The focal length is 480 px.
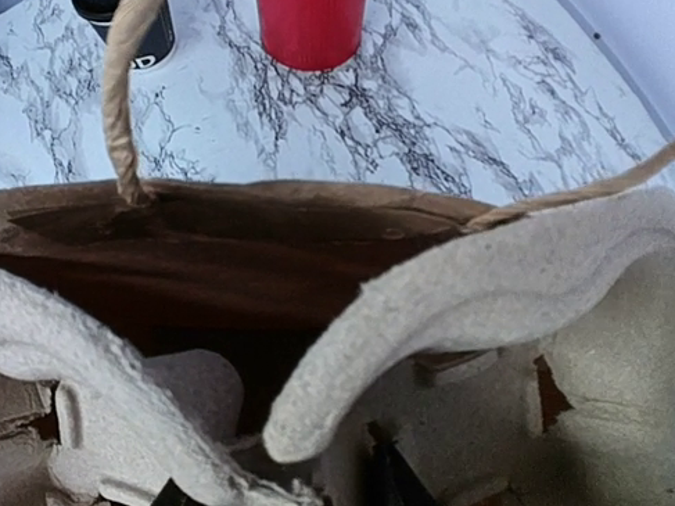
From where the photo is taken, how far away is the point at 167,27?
0.400 metres

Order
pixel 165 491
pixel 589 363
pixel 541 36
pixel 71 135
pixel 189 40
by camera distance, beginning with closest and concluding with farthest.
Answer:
1. pixel 165 491
2. pixel 589 363
3. pixel 71 135
4. pixel 189 40
5. pixel 541 36

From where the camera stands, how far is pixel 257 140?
427 millimetres

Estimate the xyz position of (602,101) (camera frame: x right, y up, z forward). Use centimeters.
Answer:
(30.7, 16.6, 47.3)

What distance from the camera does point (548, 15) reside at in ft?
1.633

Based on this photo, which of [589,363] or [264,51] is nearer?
[589,363]

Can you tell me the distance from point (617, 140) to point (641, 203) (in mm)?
494

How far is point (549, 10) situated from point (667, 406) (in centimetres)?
55.8

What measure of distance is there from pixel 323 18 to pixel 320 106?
0.089m

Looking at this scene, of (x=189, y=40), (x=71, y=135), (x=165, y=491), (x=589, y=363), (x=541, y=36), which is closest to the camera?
(x=165, y=491)

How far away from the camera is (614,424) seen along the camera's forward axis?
10.7 cm

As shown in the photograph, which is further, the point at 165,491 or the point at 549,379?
the point at 549,379

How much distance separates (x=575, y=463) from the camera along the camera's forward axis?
116 mm

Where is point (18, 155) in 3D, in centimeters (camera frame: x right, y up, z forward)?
(-32.5, 9.7, 40.7)

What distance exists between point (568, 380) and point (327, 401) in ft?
0.297

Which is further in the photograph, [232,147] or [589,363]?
[232,147]

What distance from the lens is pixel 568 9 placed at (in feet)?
1.676

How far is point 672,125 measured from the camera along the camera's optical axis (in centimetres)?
47.8

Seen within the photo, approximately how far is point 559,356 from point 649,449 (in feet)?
0.118

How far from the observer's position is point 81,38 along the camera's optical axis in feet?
1.461

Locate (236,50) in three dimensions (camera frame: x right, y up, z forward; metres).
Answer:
(-0.101, 0.207, 0.451)

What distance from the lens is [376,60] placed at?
18.08 inches
